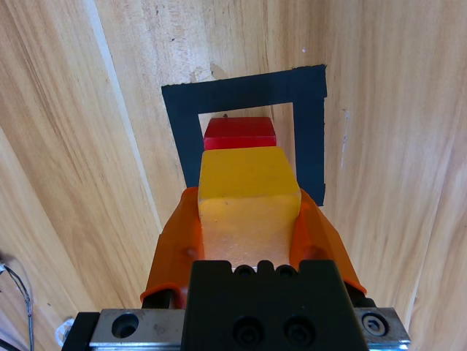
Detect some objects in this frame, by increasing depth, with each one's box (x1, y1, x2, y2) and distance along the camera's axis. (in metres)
- red block: [204, 117, 277, 150], 0.161 m
- black tape square: [162, 65, 327, 205], 0.181 m

